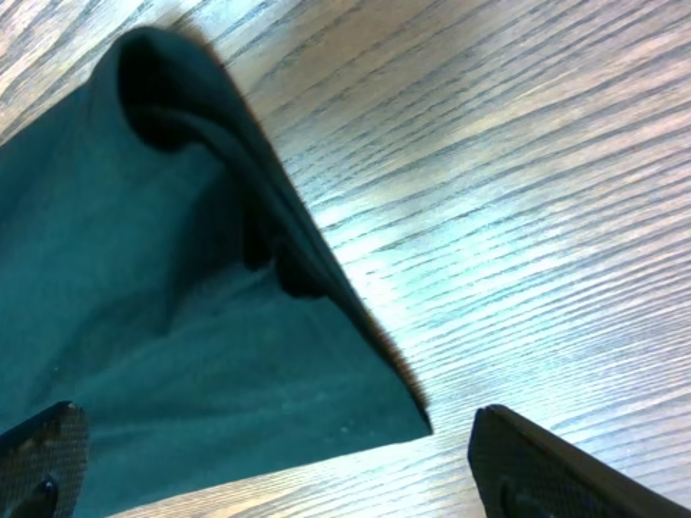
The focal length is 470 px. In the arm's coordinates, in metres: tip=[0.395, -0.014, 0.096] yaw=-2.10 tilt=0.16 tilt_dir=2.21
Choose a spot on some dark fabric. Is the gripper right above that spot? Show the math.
Dark fabric: at (114, 279)
Spot straight below the gripper: (296, 206)
Gap right in the picture ~ -0.070 m
Gap up in the picture ~ -0.026 m
Picture right, in the arm's axes = (cos(yaw), sin(yaw)) = (cos(-2.10), sin(-2.10)) = (-0.505, -0.863)
Picture up, in the arm's axes = (-sin(yaw), cos(yaw)) = (0.863, -0.505)
Move = gap right * picture right + gap up * picture up = -0.070 * (-0.505, -0.863) + (-0.026) * (0.863, -0.505) = (0.013, 0.074) m
Goal = tip + move = (0.395, -0.014) + (0.013, 0.074) = (0.408, 0.060) m
Distance to move = sqrt(0.013**2 + 0.074**2) = 0.075 m
Lined up (within 0.02 m)? 0.075 >= 0.02, so no
